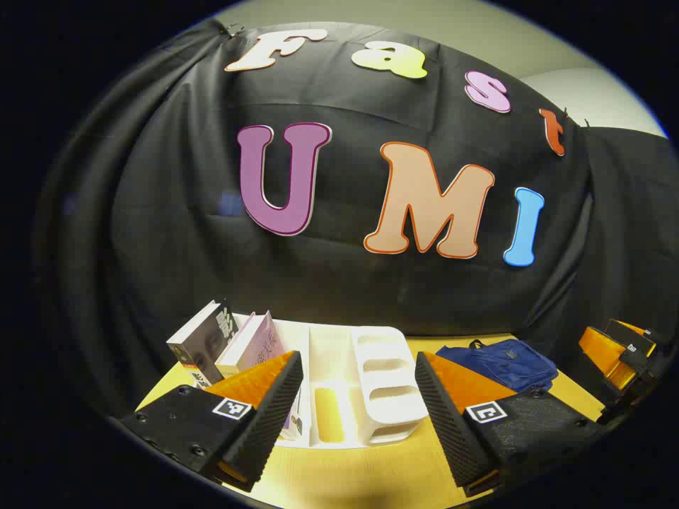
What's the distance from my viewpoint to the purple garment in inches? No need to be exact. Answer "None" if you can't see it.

None

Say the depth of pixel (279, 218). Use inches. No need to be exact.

20

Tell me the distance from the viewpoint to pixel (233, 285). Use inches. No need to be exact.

23

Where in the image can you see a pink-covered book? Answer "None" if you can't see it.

(257, 343)

